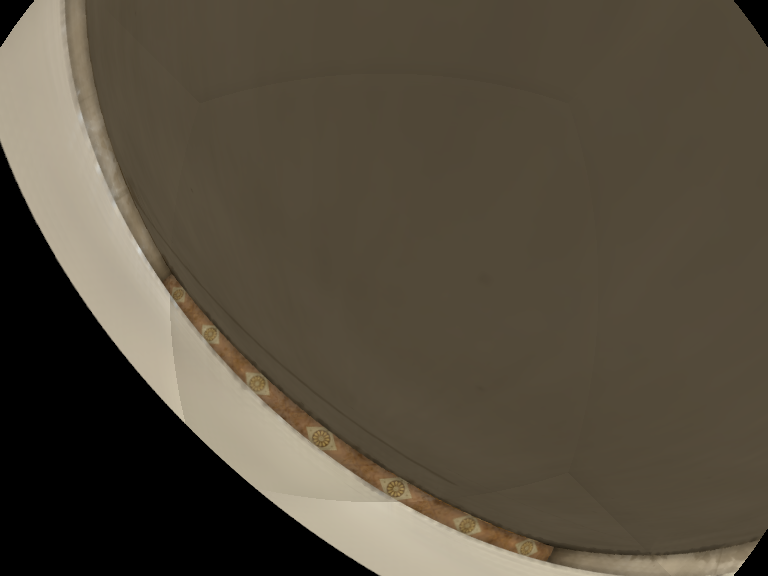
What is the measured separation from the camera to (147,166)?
45.2 centimetres

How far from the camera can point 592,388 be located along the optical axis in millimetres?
139

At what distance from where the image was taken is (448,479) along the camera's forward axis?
584 millimetres

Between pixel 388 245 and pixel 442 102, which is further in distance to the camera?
pixel 388 245

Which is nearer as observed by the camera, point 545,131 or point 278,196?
point 545,131

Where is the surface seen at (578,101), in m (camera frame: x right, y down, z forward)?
(0.069, -0.066, 0.063)

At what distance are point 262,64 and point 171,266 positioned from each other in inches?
73.46

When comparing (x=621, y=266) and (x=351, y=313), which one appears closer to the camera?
(x=621, y=266)

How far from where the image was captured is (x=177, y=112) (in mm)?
218

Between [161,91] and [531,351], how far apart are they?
19.71 inches

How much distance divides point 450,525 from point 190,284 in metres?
1.935

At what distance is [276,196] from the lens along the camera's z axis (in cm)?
20.8

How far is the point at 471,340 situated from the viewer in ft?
0.600

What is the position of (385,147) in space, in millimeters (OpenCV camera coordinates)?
(1, -71, 125)

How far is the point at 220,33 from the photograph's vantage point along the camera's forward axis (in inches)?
4.52

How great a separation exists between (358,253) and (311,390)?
2.097ft

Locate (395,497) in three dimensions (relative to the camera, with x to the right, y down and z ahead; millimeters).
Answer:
(64, 1166, 1207)

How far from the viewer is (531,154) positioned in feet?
0.290

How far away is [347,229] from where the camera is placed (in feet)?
0.604

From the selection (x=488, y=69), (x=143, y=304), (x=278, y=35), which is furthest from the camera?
(x=278, y=35)

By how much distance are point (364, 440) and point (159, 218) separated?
1.058 m

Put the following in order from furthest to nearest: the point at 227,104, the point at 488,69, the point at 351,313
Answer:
the point at 351,313 > the point at 227,104 > the point at 488,69

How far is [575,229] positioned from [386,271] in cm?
12.4
